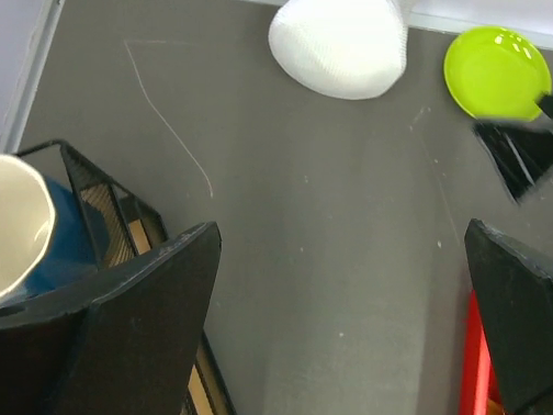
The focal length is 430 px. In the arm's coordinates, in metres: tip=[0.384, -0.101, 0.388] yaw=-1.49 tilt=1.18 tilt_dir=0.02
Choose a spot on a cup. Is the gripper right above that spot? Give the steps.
Cup: pixel (3, 231)
Where the gripper would land: (298, 288)
Error right in the picture ≈ -0.181 m
Error up in the picture ≈ 0.016 m
Picture right, in the arm's axes = (cos(yaw), sin(yaw)) = (cos(-1.49), sin(-1.49)) = (0.081, -0.997)
Picture up, in the arm's axes = (-sin(yaw), cos(yaw)) = (0.997, 0.081)
Move = error right × picture right + error up × picture up = -0.181 × (0.081, -0.997) + 0.016 × (0.997, 0.081) = (0.001, 0.182) m
Goal = tip + move = (0.384, -0.101) + (0.001, 0.182) = (0.385, 0.081) m
Length of the move = √(0.001² + 0.182²) = 0.182 m
Lined up (within 0.02 m)? 0.182 ≥ 0.02, so no
